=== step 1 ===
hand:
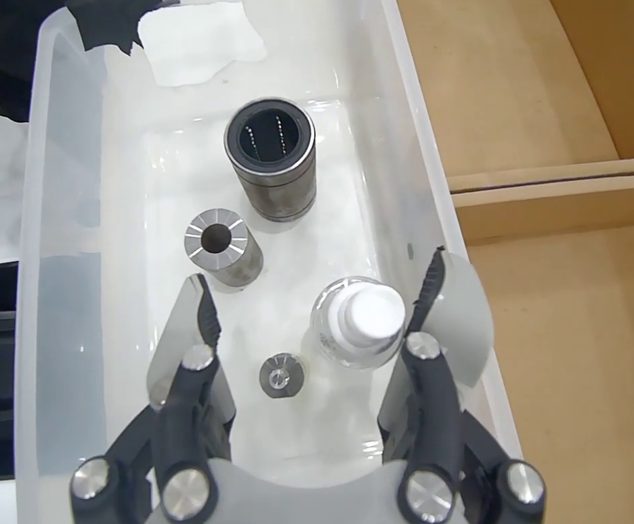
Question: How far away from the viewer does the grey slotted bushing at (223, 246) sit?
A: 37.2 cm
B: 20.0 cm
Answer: B

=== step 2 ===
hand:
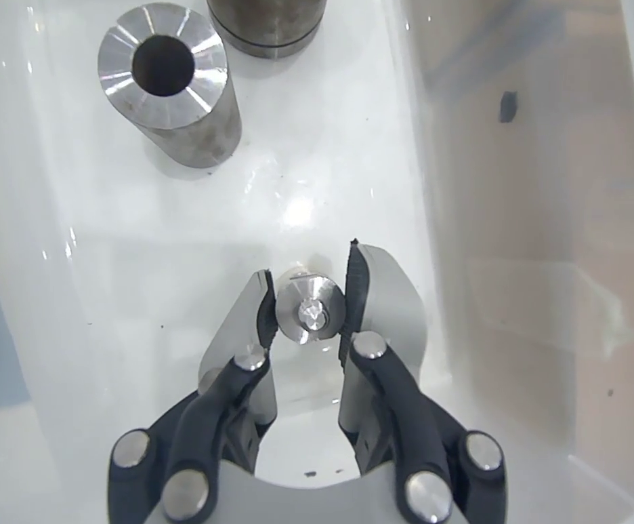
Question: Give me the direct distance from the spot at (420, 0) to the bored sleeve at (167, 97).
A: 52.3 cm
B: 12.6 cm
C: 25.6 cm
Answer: B

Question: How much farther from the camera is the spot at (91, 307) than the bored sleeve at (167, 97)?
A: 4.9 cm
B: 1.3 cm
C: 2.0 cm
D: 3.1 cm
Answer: A

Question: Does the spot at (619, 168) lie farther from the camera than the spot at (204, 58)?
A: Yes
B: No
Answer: B

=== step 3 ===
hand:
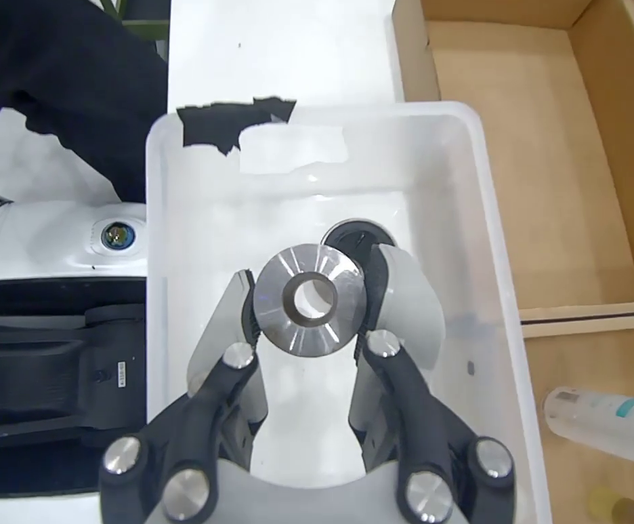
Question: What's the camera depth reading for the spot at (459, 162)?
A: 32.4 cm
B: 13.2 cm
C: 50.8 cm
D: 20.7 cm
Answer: D

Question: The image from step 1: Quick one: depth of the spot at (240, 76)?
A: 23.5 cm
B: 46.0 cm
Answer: A

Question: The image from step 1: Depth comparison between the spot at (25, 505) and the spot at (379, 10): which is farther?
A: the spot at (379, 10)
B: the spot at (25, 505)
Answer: A

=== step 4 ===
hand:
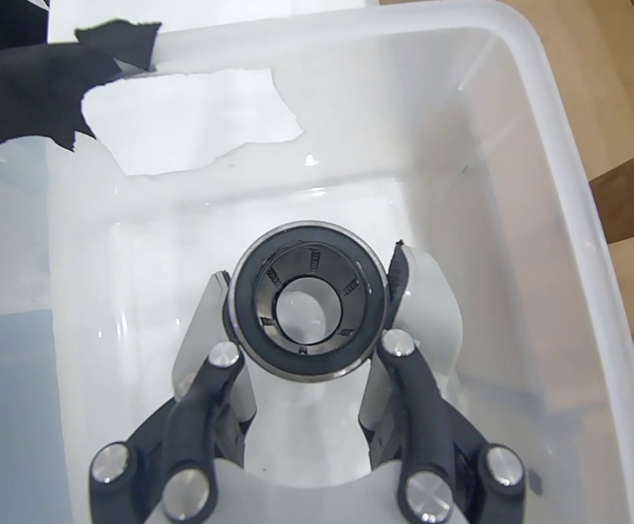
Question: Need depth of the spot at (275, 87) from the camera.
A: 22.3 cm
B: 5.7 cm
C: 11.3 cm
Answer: C

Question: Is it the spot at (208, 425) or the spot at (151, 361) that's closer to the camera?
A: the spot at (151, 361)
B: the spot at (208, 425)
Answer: B

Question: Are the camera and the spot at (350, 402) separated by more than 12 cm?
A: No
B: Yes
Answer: B

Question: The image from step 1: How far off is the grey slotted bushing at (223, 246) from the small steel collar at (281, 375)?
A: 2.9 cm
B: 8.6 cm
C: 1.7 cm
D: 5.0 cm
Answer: B

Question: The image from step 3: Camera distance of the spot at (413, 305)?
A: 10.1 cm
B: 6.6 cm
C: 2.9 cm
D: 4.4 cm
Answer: A

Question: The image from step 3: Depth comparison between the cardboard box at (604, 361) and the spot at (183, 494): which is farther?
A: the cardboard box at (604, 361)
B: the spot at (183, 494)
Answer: A

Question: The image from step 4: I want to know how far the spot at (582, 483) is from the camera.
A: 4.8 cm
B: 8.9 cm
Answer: B

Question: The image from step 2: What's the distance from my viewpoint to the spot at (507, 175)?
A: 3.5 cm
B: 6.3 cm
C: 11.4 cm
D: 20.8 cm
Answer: C

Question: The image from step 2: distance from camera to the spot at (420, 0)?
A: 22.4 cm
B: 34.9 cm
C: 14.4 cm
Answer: C

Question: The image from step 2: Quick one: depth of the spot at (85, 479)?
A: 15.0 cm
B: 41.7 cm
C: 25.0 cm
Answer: A

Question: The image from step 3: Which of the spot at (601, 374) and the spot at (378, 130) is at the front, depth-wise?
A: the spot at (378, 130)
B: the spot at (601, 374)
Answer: A

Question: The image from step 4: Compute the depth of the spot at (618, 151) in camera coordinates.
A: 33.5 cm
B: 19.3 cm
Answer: B

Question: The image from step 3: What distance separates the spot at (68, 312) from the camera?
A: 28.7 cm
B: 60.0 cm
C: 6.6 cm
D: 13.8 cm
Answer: B

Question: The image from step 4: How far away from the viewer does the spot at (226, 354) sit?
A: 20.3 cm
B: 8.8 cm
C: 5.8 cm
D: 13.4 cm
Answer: B

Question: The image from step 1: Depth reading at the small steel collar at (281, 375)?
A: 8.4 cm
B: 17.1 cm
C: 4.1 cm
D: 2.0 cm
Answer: B

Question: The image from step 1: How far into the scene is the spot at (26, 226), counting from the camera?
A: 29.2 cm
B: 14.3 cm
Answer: B

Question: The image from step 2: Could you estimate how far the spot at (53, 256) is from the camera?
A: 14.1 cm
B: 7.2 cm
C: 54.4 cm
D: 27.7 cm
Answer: A

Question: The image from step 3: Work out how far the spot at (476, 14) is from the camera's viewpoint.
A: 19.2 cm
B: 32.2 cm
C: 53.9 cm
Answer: B

